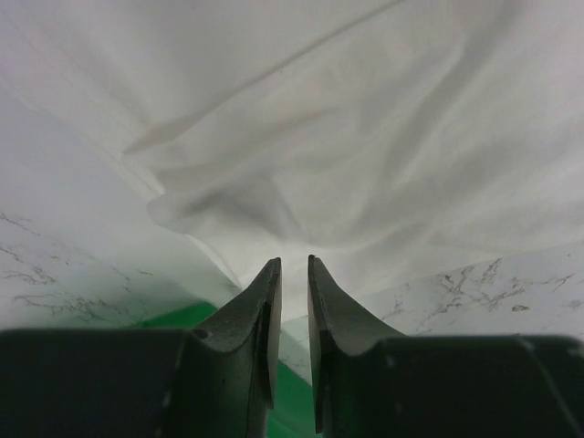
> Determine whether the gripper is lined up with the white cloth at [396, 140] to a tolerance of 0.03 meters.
No.
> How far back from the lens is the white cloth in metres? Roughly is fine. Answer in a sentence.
The range from the camera to the white cloth is 0.14 meters.
